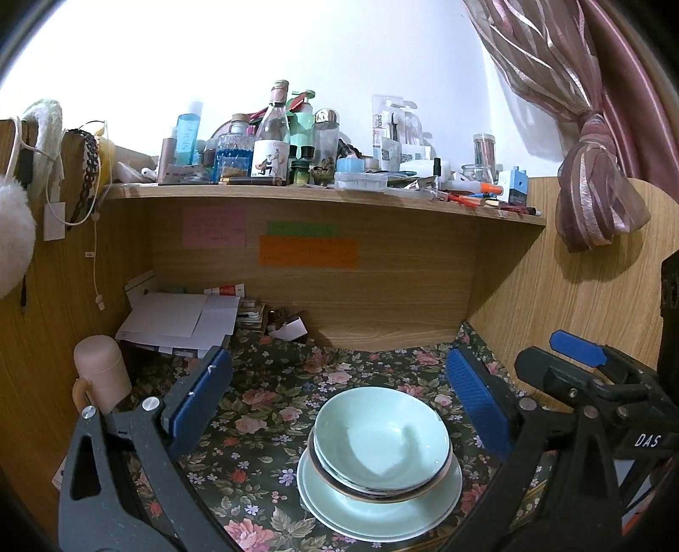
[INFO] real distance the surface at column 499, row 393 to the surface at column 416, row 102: 63.5 cm
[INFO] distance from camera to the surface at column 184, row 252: 48.9 cm
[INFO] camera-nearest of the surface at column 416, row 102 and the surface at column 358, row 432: the surface at column 358, row 432
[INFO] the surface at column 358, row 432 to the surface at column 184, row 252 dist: 48.2 cm
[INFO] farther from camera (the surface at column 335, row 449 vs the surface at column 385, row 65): the surface at column 385, row 65
